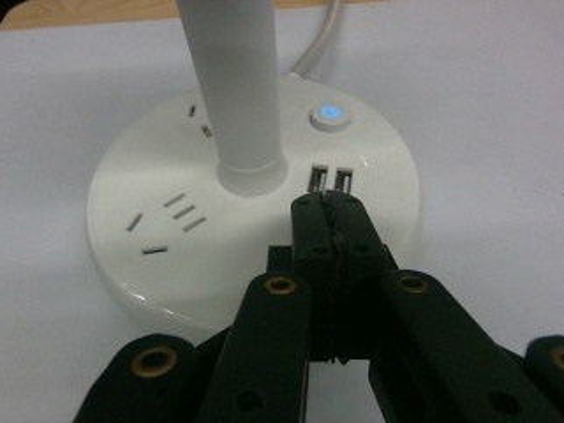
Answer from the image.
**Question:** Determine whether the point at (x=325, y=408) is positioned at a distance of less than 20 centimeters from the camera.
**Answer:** yes

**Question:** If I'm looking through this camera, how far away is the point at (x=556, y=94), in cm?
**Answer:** 20.0 centimeters

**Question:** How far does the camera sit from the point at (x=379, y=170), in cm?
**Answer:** 13.4 centimeters

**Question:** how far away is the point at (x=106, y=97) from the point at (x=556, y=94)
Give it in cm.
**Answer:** 24.3 centimeters

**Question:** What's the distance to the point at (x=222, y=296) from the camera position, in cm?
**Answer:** 10.7 centimeters

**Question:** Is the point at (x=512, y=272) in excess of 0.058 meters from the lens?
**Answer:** yes

